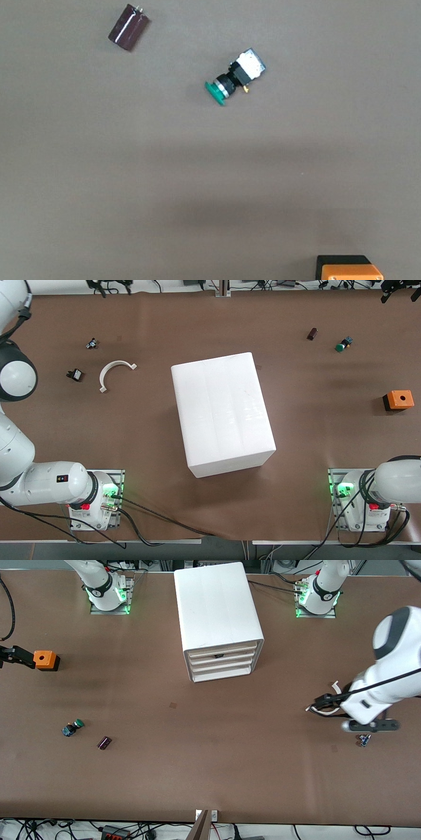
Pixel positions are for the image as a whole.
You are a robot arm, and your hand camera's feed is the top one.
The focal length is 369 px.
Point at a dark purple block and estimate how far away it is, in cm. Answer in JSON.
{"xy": [129, 26], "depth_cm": 46.6}
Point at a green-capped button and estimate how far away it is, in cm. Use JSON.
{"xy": [233, 83], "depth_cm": 48.7}
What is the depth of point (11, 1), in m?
0.477
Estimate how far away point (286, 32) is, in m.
0.492
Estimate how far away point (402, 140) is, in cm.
52.7
